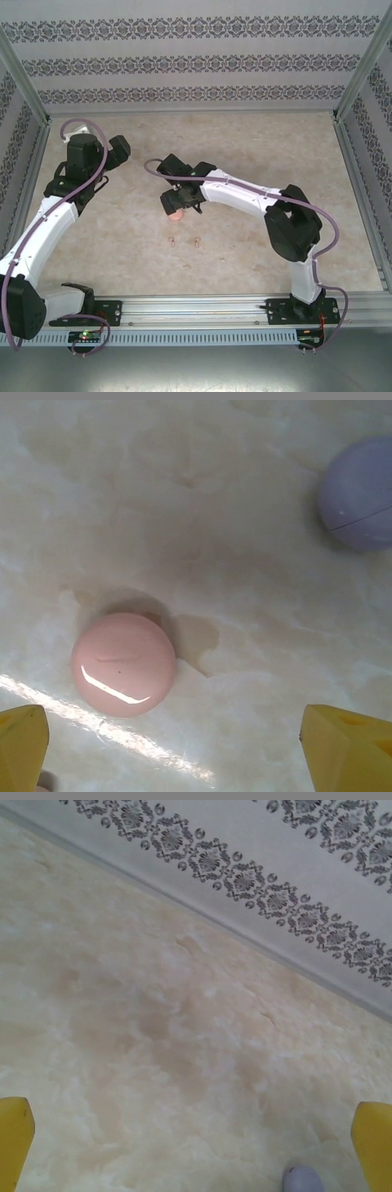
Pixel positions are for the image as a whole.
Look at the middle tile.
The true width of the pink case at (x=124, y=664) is 1.9 inches.
